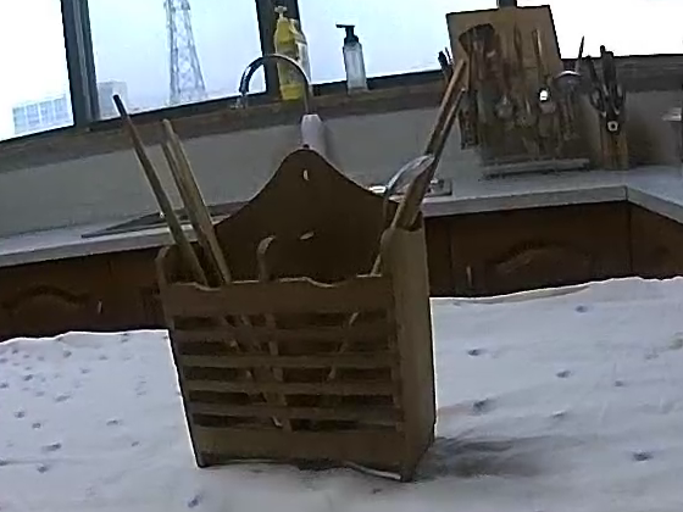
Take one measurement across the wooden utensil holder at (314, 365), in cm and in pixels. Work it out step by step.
Actual size ~ 18.8 cm
Opposite edges: (288, 158), (303, 462)
Apparent size = sqrt((303 - 288)**2 + (462 - 158)**2) = 304 px
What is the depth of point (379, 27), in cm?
215.1
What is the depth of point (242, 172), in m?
2.124
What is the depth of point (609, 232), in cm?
137.3
